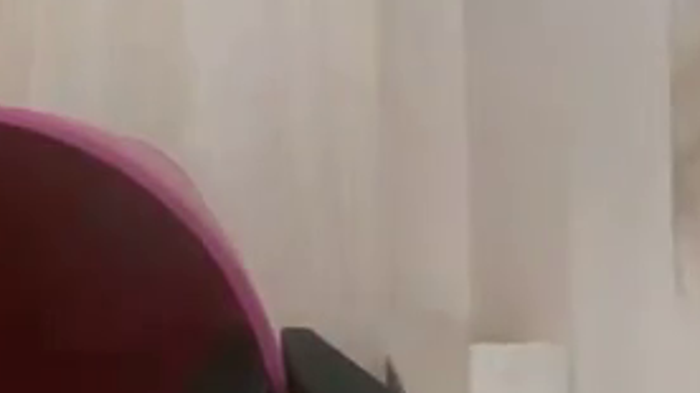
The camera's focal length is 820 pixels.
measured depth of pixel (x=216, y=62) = 265 mm
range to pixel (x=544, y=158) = 416 mm
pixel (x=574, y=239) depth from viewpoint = 416 mm
